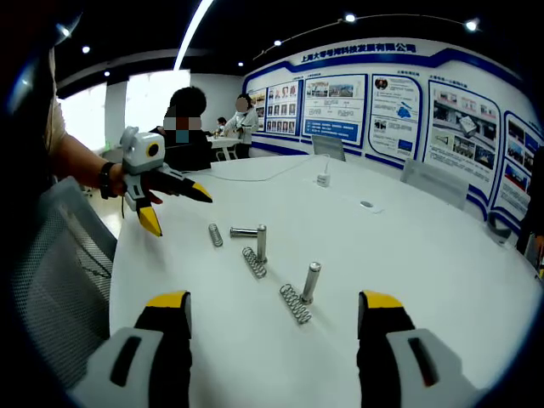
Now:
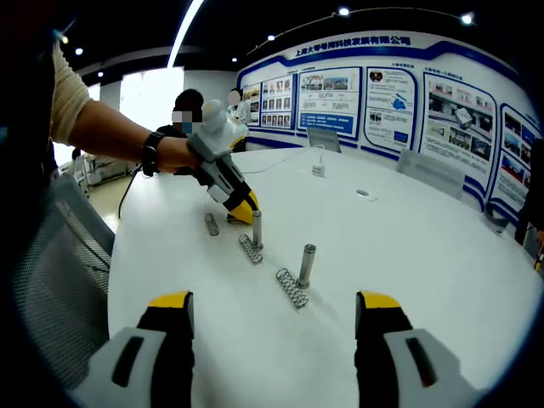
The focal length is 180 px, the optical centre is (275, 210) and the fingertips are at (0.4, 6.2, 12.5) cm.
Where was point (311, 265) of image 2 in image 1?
[315, 283]
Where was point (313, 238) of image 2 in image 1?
[317, 252]
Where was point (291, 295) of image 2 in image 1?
[294, 311]
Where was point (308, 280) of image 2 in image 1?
[311, 296]
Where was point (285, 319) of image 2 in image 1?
[287, 334]
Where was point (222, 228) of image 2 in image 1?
[225, 238]
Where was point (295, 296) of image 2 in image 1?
[298, 312]
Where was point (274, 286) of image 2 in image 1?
[277, 301]
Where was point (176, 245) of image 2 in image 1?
[179, 254]
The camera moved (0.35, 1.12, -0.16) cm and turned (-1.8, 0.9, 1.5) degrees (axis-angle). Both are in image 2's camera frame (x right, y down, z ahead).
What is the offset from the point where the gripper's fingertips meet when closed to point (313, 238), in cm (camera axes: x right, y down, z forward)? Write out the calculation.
In image 1: (317, 252)
Lens distortion: small
With the camera's turn undone = (317, 252) rotated by (1.8, -0.9, -1.5) degrees = (315, 245)
Shift in y = 245 - 238 = 7 px, too small to triangulate
Estimated depth ~ 27.9 cm
Right of the camera ~ 6.0 cm
Down from the camera ~ 4.5 cm
From the fingertips = (right, down, depth) - fingertips = (6.0, 4.5, 27.9) - (0.4, 6.2, 12.5) = (5.6, -1.7, 15.4) cm
Between the fingers? no
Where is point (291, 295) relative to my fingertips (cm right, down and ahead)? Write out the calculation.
In image 1: (294, 311)
Lens distortion: too large to triangulate
Estimated depth ~ 17.7 cm
Right of the camera ~ 1.7 cm
Down from the camera ~ 9.1 cm
From the fingertips = (right, down, depth) - fingertips = (1.7, 9.1, 17.7) - (0.4, 6.2, 12.5) = (1.3, 2.9, 5.2) cm
Between the fingers? no
